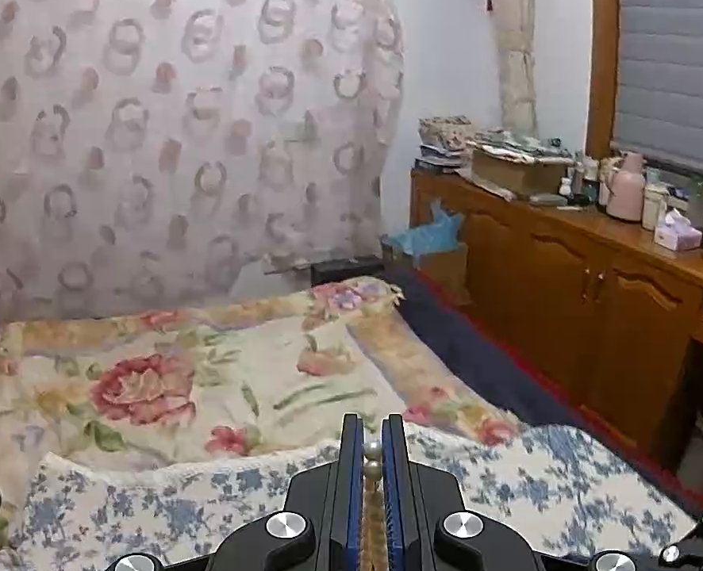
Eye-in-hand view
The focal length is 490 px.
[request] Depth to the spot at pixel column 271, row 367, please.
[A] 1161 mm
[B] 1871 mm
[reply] A
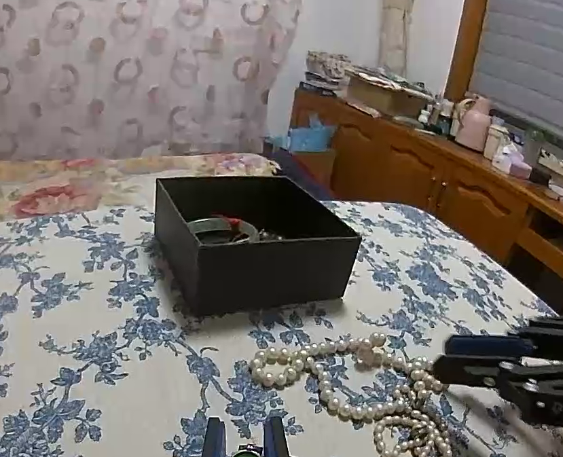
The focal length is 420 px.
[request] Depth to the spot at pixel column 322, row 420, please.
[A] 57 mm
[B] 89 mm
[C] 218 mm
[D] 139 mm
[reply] C
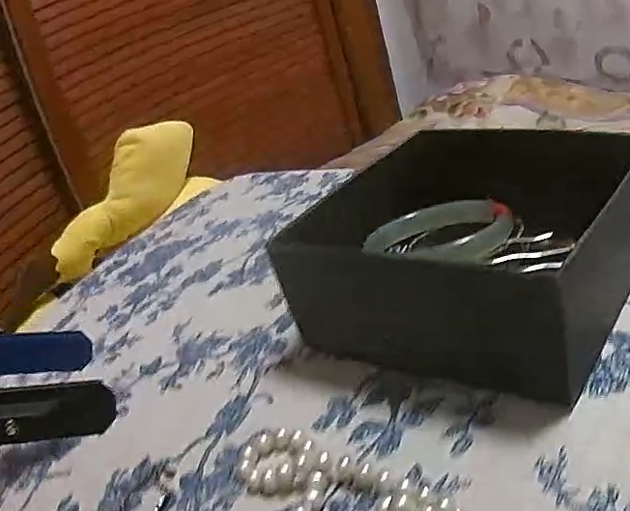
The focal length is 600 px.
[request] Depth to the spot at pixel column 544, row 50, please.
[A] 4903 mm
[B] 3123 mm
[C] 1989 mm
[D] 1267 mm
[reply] C
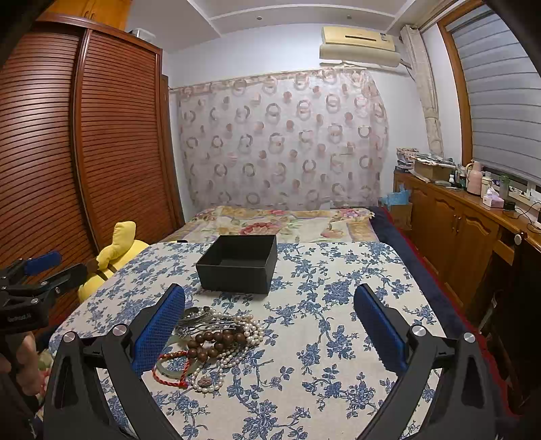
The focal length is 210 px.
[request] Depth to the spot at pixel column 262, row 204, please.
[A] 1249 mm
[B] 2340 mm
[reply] B
